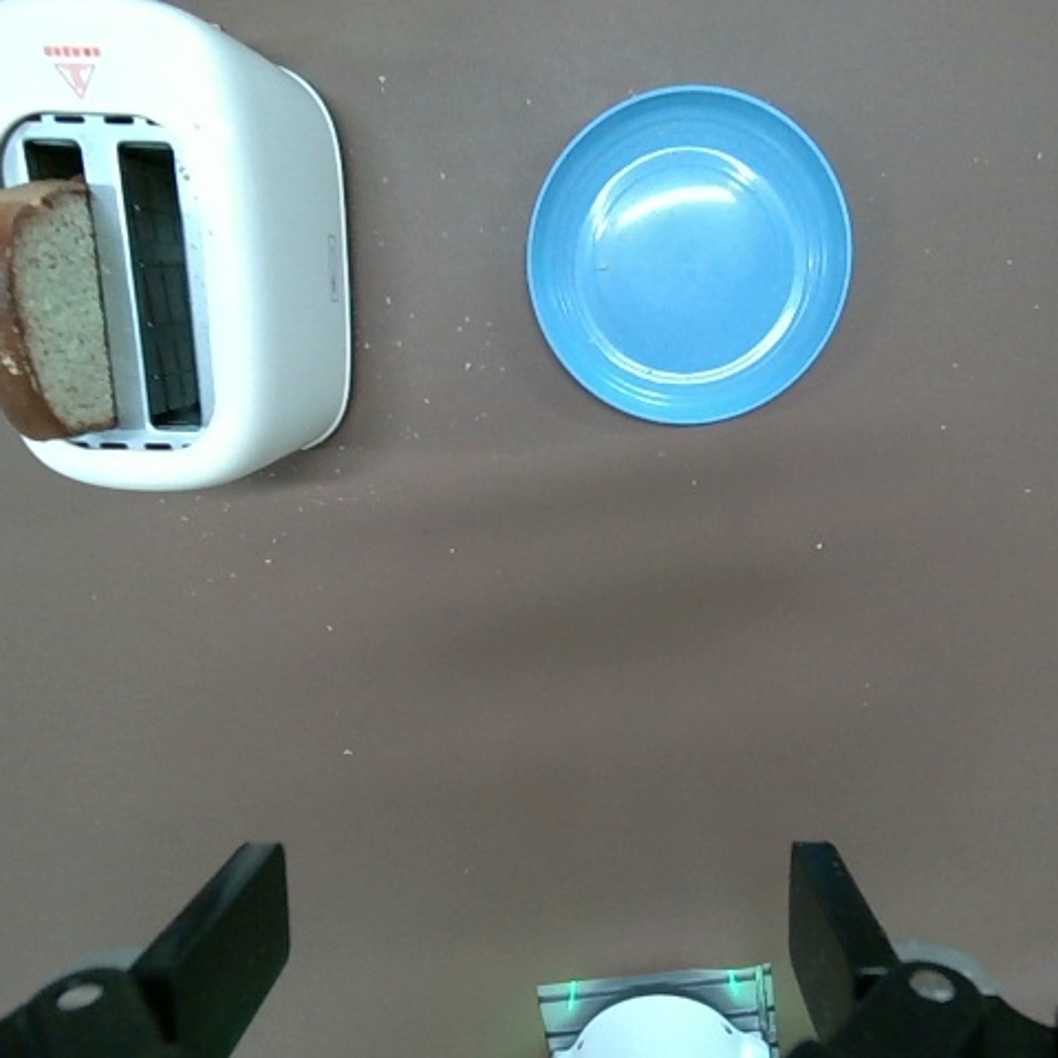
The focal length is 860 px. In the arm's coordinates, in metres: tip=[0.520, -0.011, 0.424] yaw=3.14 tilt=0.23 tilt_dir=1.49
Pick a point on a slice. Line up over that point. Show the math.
Slice: pixel (27, 258)
Where the gripper would land: (590, 433)
Error right in the image ≈ -0.219 m
Error up in the image ≈ 0.117 m
Image right, in the arm's axes = (cos(yaw), sin(yaw)) = (cos(3.14), sin(3.14)) = (-1.000, 0.002)
Image up, in the arm's axes = (-sin(yaw), cos(yaw)) = (-0.002, -1.000)
Move = error right × image right + error up × image up = -0.219 × (-1.000, 0.002) + 0.117 × (-0.002, -1.000) = (0.219, -0.117) m
Target = tip + move = (0.520, -0.011) + (0.219, -0.117) = (0.739, -0.128) m
Distance to move = √(0.219² + (-0.117)²) = 0.248 m
Lined up before the move (within 0.02 m)? 0.248 ≥ 0.02, so no
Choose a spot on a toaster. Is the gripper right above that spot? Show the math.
Toaster: pixel (203, 148)
Where the gripper would land: (590, 433)
Error right in the image ≈ -0.164 m
Error up in the image ≈ 0.163 m
Image right, in the arm's axes = (cos(yaw), sin(yaw)) = (cos(3.14), sin(3.14)) = (-1.000, 0.002)
Image up, in the arm's axes = (-sin(yaw), cos(yaw)) = (-0.002, -1.000)
Move = error right × image right + error up × image up = -0.164 × (-1.000, 0.002) + 0.163 × (-0.002, -1.000) = (0.164, -0.163) m
Target = tip + move = (0.520, -0.011) + (0.164, -0.163) = (0.684, -0.174) m
Distance to move = √(0.164² + (-0.163)²) = 0.231 m
Lined up (within 0.02 m)? 0.231 ≥ 0.02, so no
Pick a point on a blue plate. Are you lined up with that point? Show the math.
Blue plate: pixel (688, 254)
Where the gripper would land: (590, 433)
Error right in the image ≈ 0.065 m
Error up in the image ≈ 0.114 m
Image right, in the arm's axes = (cos(yaw), sin(yaw)) = (cos(3.14), sin(3.14)) = (-1.000, 0.002)
Image up, in the arm's axes = (-sin(yaw), cos(yaw)) = (-0.002, -1.000)
Move = error right × image right + error up × image up = 0.065 × (-1.000, 0.002) + 0.114 × (-0.002, -1.000) = (-0.065, -0.114) m
Target = tip + move = (0.520, -0.011) + (-0.065, -0.114) = (0.455, -0.125) m
Distance to move = √((-0.065)² + (-0.114)²) = 0.131 m
Lined up (within 0.02 m)? 0.131 ≥ 0.02, so no
